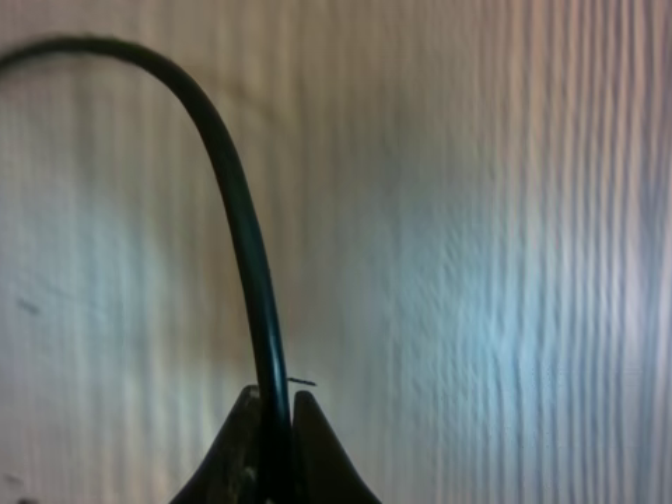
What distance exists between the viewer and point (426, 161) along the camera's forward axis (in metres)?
0.17

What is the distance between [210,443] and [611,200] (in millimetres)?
178

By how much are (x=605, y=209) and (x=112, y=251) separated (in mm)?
185

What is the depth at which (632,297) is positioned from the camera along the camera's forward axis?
0.631ft

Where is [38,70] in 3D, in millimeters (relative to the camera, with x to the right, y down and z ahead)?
(-98, -60, 139)

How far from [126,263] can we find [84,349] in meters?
0.03

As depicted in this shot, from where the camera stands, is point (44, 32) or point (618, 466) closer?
point (44, 32)

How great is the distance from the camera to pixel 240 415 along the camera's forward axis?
0.08 metres

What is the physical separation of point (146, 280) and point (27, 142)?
0.198ft

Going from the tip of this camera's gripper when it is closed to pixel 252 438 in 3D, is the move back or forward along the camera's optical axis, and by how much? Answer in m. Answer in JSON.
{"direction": "back", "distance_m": 0.024}

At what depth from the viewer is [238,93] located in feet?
0.50

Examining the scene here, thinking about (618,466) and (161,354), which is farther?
(618,466)

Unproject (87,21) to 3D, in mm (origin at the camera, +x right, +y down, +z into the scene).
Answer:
(-82, -76, 141)

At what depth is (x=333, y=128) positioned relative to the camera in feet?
0.53

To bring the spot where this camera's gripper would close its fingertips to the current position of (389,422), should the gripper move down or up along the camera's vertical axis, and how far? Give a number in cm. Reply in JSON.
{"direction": "down", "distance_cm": 3.0}

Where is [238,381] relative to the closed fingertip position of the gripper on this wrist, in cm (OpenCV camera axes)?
(-2.5, 1.2, 6.6)

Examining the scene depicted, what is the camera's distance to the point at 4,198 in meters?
0.14

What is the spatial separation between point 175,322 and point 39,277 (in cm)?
4.8

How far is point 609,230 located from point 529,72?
0.07 metres

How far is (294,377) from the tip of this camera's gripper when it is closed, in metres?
0.07

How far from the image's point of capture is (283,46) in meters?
0.15

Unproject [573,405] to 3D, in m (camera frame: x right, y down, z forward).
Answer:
(0.094, 0.061, 0.191)

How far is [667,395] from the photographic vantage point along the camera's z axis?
0.20 meters

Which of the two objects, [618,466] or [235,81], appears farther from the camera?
[618,466]

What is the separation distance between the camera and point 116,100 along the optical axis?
0.14 m
